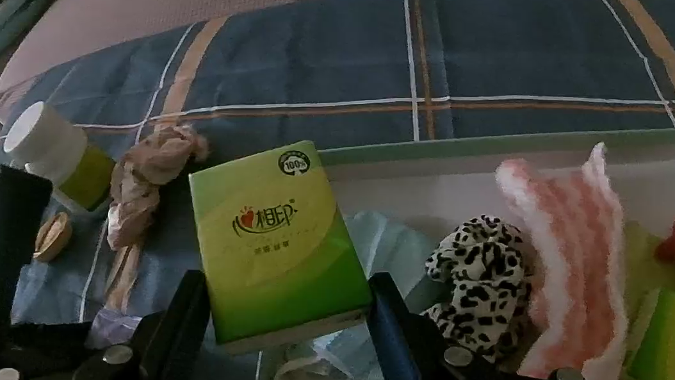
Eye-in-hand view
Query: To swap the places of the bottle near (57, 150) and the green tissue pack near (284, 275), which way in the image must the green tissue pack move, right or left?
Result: left
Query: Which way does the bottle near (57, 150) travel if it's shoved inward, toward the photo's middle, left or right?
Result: right
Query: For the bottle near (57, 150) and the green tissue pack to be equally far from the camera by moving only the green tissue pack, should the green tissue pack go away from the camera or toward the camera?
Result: away from the camera
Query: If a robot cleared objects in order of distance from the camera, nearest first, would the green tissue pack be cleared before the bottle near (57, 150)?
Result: yes
